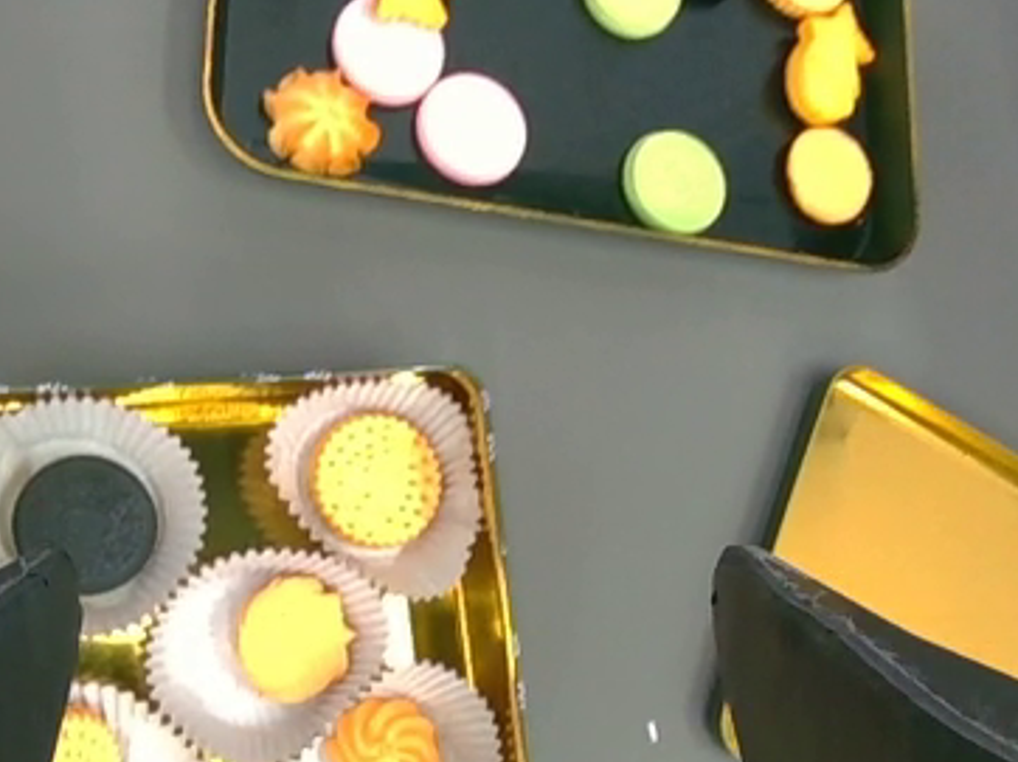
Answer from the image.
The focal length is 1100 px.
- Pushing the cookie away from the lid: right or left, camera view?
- left
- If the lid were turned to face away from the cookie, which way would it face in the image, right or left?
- right
